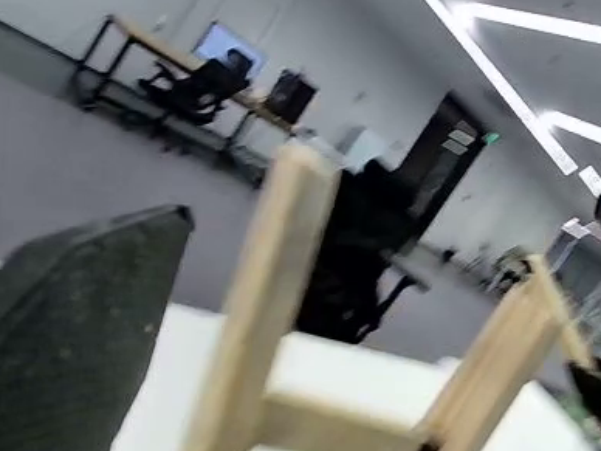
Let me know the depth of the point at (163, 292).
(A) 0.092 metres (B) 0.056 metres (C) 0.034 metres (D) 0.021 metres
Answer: (A) 0.092 metres
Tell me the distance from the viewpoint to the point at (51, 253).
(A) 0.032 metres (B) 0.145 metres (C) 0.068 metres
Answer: (C) 0.068 metres
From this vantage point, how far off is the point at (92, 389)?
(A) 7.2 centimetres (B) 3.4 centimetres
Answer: (A) 7.2 centimetres
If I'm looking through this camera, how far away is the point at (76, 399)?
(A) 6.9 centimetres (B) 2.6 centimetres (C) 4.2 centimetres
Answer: (A) 6.9 centimetres
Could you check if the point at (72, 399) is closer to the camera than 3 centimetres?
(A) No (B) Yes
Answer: (A) No
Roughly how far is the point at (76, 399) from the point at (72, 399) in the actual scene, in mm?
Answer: 1 millimetre
